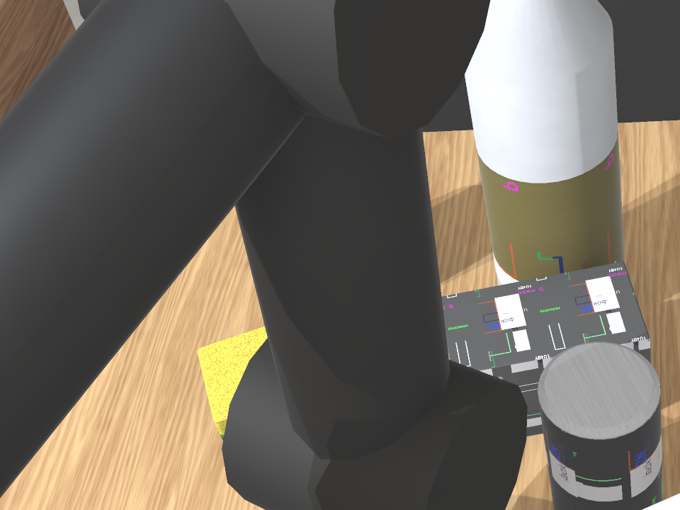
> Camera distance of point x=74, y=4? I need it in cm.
254.7
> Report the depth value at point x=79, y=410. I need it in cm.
89.3
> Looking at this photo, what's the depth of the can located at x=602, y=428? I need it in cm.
64.9
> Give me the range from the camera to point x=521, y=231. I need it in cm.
77.6
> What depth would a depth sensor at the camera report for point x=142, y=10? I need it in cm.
38.6
